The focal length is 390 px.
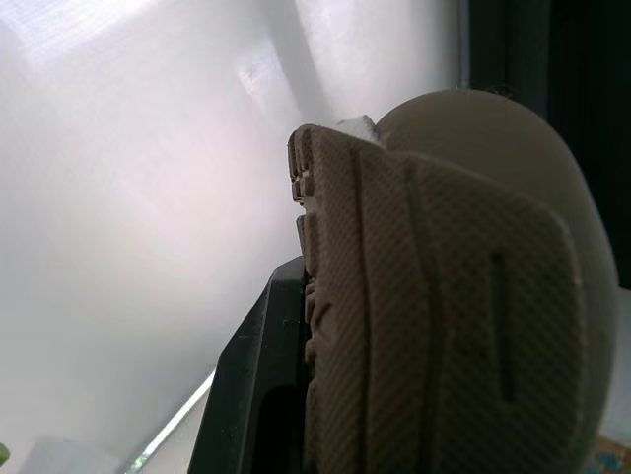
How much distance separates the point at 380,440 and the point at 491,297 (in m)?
0.026

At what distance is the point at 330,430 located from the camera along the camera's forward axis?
0.062m

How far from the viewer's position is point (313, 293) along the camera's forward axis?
0.072m

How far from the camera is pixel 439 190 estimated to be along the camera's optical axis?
0.061 m

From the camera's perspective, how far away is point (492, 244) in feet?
0.185

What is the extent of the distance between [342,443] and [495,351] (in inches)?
1.06

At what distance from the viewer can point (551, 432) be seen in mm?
58

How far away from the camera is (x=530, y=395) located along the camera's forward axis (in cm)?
5.5

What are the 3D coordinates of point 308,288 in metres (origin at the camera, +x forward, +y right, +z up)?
(0.068, -0.002, -0.010)

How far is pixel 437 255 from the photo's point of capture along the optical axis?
0.056 metres

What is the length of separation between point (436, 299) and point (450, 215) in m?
0.013

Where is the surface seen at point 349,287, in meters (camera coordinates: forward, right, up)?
(0.060, 0.005, -0.008)

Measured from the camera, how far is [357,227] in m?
0.064

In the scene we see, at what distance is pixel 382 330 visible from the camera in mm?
56

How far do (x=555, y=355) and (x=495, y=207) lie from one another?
2.3 centimetres

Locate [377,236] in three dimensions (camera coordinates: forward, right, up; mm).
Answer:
(60, 9, 0)
